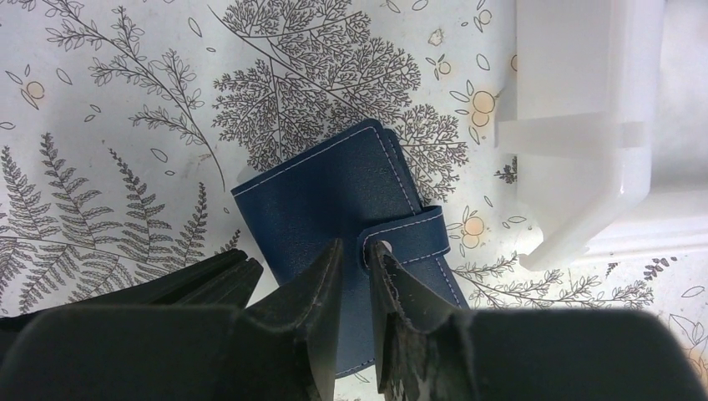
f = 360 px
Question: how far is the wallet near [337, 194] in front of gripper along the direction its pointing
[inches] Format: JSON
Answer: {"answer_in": 0.8}

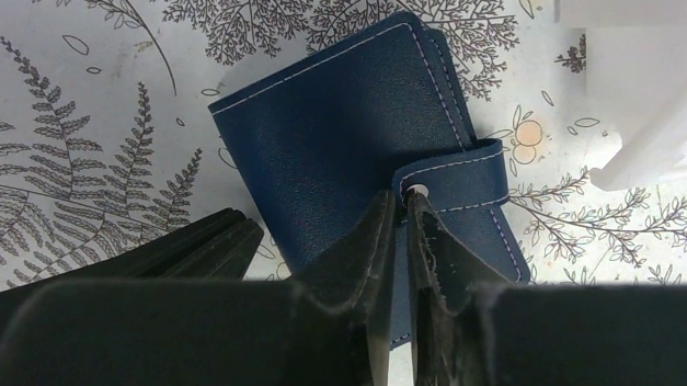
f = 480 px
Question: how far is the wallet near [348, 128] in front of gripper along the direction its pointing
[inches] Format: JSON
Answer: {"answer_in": 0.8}

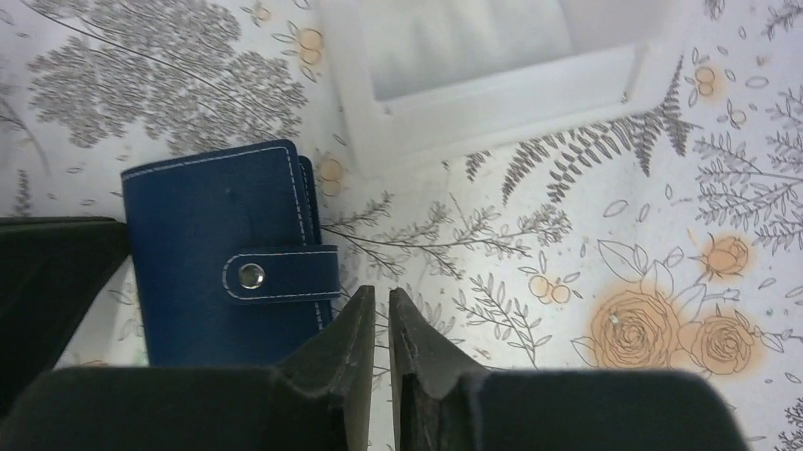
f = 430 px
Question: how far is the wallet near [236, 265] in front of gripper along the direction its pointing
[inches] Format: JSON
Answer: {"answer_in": 0.6}

